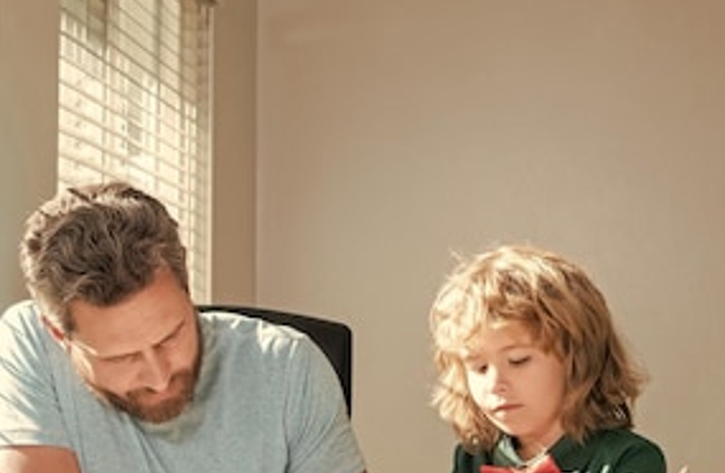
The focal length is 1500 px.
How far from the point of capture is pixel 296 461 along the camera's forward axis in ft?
6.79

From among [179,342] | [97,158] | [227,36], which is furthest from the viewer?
[227,36]

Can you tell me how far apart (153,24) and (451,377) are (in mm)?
1752

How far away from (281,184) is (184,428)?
95.0 inches

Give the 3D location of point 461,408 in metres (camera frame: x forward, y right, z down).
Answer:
(2.12, 0.14, 0.24)

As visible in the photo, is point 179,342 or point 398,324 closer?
point 179,342

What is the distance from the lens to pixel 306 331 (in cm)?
271

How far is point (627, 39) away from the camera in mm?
4315

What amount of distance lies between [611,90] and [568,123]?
0.15m

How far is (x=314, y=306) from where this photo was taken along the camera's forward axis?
438 cm

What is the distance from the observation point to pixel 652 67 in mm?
4306

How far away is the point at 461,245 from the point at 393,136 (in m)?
0.38

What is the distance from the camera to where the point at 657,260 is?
14.0 feet

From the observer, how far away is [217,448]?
2.04 metres

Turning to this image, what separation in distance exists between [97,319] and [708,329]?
8.86ft

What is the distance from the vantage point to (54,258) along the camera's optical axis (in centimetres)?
185

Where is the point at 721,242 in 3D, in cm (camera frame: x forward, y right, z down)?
(424, 99, 2)

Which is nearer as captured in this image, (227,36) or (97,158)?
(97,158)

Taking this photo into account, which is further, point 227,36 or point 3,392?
point 227,36

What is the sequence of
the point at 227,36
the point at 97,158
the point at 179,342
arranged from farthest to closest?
the point at 227,36, the point at 97,158, the point at 179,342

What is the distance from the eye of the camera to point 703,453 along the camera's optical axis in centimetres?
419

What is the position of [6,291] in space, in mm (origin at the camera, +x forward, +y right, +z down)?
(2462, -589, 91)

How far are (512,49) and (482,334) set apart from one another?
95.9 inches
